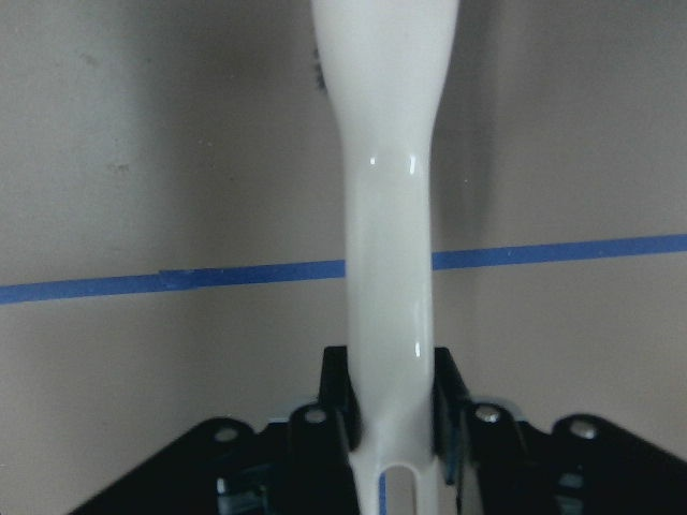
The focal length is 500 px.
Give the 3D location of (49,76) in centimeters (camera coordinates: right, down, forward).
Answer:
(-12.5, -7.4, 20.6)

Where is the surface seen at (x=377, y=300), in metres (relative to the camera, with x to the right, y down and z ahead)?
(0.007, 0.012, 0.136)

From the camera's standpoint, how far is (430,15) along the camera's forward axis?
13.2 centimetres

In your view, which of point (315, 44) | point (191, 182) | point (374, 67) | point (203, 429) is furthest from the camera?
point (191, 182)

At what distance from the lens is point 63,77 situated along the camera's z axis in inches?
8.14

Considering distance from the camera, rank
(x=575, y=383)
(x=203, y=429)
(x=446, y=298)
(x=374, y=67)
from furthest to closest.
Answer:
(x=575, y=383) → (x=446, y=298) → (x=374, y=67) → (x=203, y=429)

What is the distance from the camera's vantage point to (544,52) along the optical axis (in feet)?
0.70

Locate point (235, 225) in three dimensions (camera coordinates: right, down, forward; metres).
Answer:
(-0.055, -0.014, 0.238)

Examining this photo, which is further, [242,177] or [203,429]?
[242,177]

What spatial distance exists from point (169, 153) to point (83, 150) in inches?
1.45

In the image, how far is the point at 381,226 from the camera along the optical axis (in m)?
0.14

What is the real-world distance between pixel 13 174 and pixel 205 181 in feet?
0.28

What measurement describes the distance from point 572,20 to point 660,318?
16.5 cm

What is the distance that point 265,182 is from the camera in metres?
0.23

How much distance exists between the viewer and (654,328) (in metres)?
0.28

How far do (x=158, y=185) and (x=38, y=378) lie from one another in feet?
0.43

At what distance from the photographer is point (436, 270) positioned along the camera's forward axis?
0.831ft

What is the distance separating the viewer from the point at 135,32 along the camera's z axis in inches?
7.92

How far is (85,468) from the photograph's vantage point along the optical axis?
29.6 cm

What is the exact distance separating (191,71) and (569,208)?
184mm

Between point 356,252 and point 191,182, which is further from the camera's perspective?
point 191,182

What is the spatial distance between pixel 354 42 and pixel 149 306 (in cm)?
17.8
